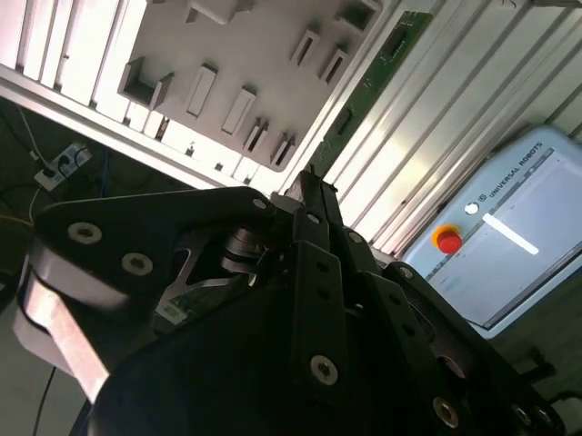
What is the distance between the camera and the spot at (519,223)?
18.4 inches or so.
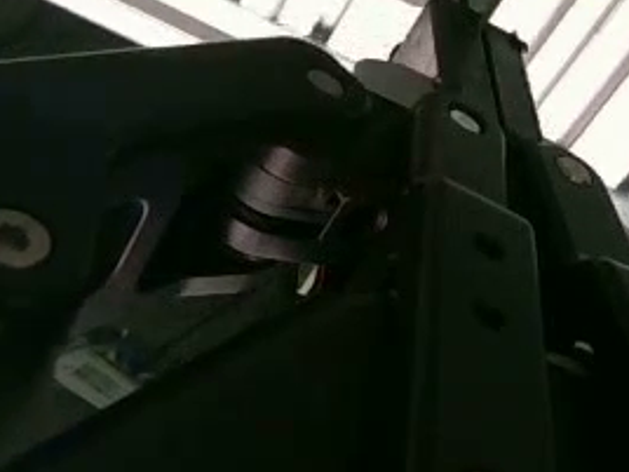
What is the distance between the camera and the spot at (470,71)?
5.7 inches or so.
